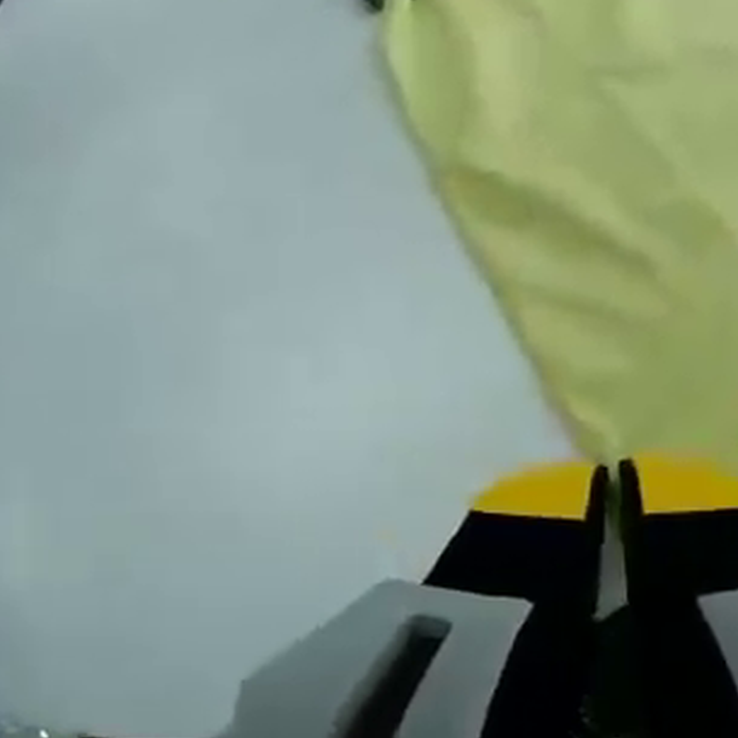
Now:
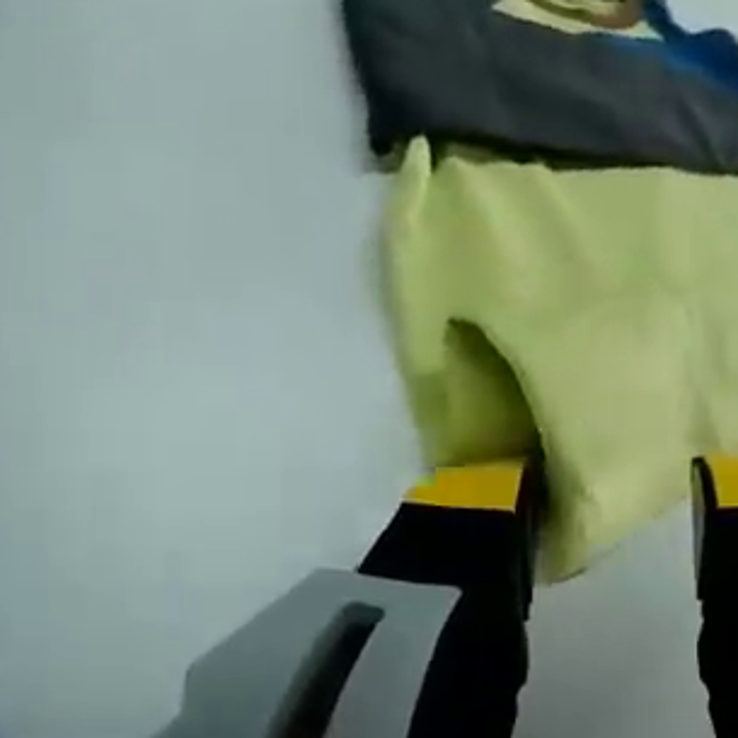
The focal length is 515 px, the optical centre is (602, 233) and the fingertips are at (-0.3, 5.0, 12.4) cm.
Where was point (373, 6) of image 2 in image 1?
out of view
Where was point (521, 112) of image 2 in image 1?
out of view
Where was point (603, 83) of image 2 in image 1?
out of view
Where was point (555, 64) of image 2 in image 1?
out of view
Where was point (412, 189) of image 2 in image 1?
[395, 7]
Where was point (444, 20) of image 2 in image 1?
out of view
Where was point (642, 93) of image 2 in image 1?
out of view
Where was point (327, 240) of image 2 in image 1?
[340, 63]
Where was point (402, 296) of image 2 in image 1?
[400, 77]
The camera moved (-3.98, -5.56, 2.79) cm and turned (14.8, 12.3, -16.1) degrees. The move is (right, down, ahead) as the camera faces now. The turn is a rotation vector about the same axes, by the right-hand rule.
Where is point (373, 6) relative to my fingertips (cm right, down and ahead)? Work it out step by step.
Match in image 1: out of view, so can't triangulate
Estimated depth ≈ 21.4 cm
Right of the camera ≈ -11.1 cm
Down from the camera ≈ -11.0 cm
Offset = (right, down, depth) - fingertips = (-11.1, -11.0, 21.4) - (-0.3, 5.0, 12.4) = (-10.8, -16.0, 9.0) cm
Between the fingers? no
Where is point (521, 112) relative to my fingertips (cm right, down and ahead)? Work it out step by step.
Match in image 1: out of view, so can't triangulate
Estimated depth ≈ 21.6 cm
Right of the camera ≈ -3.5 cm
Down from the camera ≈ -5.2 cm
Offset = (right, down, depth) - fingertips = (-3.5, -5.2, 21.6) - (-0.3, 5.0, 12.4) = (-3.2, -10.2, 9.2) cm
Between the fingers? no
